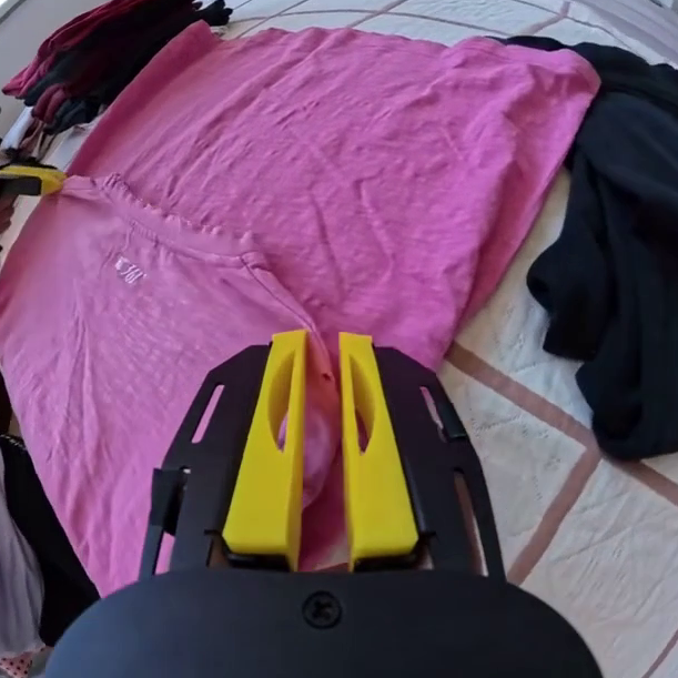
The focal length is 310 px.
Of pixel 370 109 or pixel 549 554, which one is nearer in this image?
pixel 549 554

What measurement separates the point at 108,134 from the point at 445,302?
1.613ft

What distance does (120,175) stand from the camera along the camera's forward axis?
0.29 metres

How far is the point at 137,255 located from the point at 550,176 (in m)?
0.34

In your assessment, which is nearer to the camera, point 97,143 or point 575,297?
point 575,297

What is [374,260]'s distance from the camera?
19.0cm

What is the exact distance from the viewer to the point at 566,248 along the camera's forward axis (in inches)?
5.75

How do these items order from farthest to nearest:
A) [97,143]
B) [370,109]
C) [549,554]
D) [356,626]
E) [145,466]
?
[97,143] → [370,109] → [145,466] → [549,554] → [356,626]

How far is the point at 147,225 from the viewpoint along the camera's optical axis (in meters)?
0.24

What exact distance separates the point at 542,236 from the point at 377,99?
0.612 feet

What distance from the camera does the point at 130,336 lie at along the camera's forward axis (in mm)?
213

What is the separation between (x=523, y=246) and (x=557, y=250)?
0.03 m

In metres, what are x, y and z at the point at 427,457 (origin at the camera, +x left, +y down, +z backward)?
(-0.023, 0.030, -0.074)

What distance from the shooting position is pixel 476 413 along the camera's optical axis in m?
0.16

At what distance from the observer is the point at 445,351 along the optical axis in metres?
0.16

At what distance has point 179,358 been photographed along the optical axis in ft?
0.65

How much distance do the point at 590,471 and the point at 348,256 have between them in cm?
19.6

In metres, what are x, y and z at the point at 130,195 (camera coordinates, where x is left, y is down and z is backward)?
(0.205, -0.149, -0.253)

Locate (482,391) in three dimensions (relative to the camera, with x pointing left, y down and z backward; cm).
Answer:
(-8.1, 2.8, -16.3)

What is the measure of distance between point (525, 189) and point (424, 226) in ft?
0.26

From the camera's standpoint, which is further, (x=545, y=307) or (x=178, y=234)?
(x=178, y=234)

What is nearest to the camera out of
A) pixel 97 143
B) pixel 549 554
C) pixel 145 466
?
pixel 549 554

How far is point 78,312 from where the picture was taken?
246 millimetres
